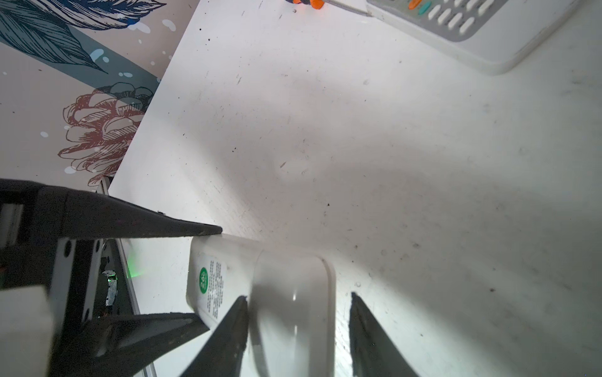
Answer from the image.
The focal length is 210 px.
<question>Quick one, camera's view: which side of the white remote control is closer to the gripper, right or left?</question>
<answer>left</answer>
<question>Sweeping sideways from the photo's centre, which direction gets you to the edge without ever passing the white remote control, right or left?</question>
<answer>left</answer>
